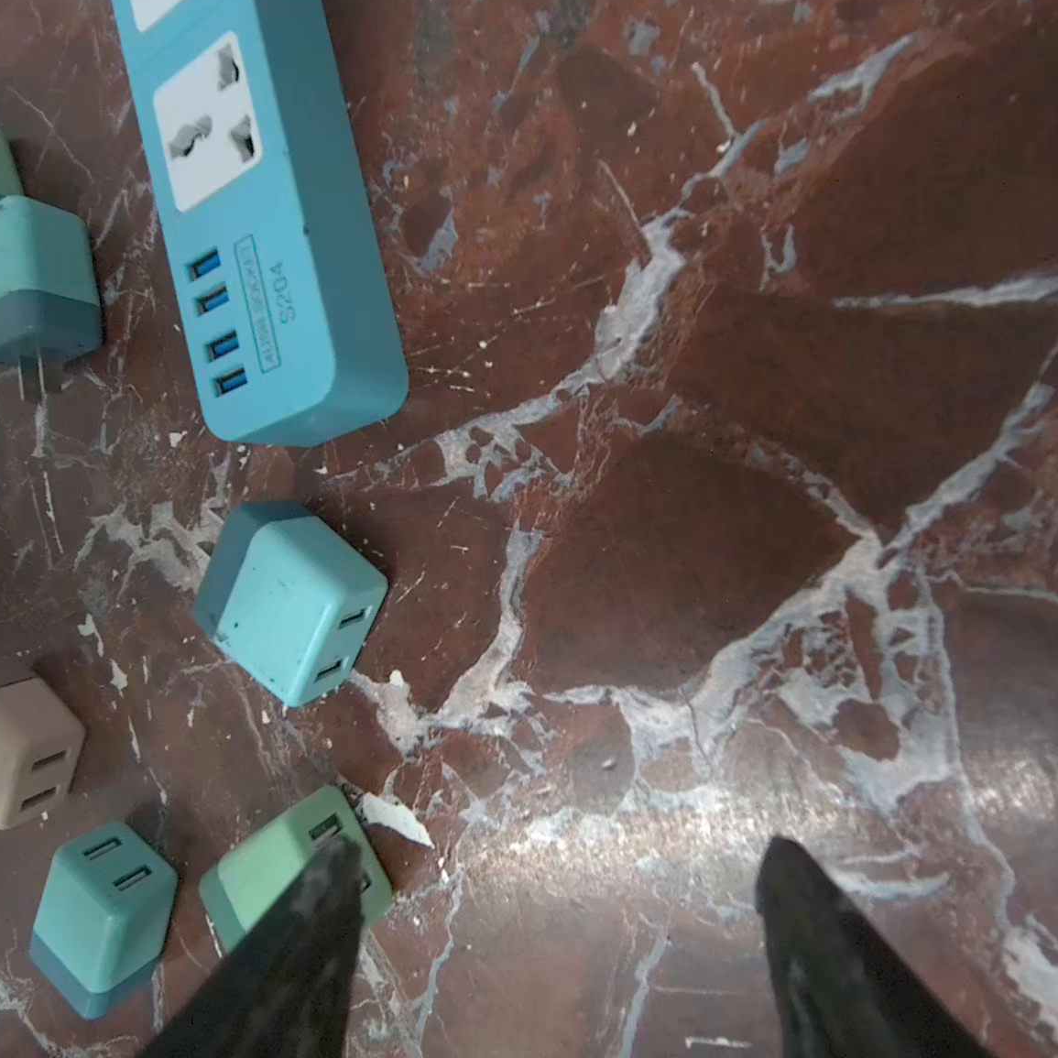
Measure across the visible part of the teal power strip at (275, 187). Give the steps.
Actual size ≈ 5.7 cm
Edge pixels: (158, 213), (360, 169)
Size in the image = √((360 − 158)² + (213 − 169)²) = 207 px
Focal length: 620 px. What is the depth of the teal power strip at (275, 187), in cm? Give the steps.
Depth = focal length × actual size / size in the image = 620 × 5.7 / 207 = 17.1 cm
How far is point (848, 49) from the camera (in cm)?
13.6
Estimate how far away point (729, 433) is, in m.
0.150
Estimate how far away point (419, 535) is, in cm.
18.6
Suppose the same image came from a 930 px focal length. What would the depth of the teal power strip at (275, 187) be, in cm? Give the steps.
Depth = focal length × actual size / size in the image = 930 × 5.7 / 207 = 25.6 cm
